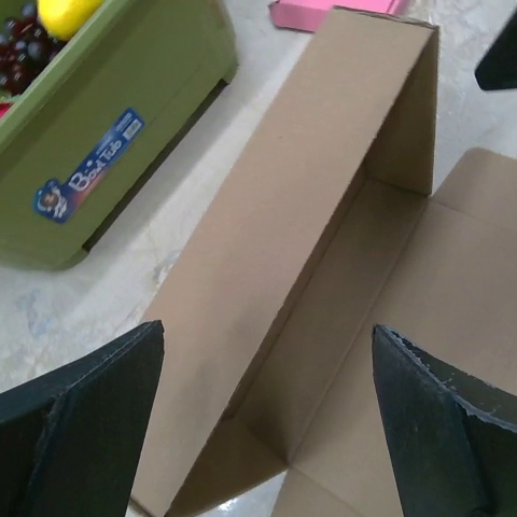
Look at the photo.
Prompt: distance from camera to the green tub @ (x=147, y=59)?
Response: 0.347 meters

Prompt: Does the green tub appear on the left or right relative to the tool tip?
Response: Left

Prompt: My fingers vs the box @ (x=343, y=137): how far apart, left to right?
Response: Right 0.034 meters

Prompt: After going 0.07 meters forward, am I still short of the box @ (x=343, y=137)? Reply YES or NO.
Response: YES

